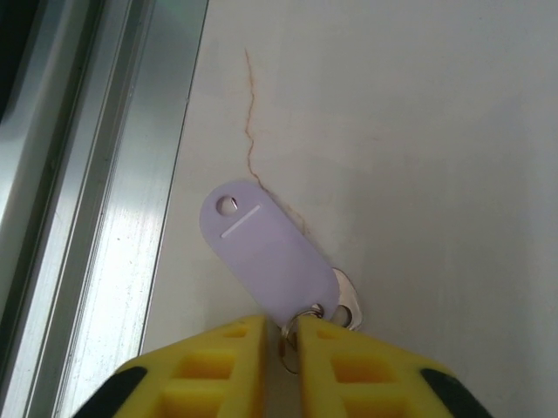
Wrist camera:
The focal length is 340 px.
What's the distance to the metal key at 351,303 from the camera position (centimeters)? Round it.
10 centimeters
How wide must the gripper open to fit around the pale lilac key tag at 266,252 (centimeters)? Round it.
2 centimeters
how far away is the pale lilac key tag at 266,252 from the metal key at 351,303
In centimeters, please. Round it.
3 centimeters
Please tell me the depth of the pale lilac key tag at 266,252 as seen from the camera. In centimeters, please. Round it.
10 centimeters
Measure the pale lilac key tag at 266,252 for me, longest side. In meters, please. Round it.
0.04 meters
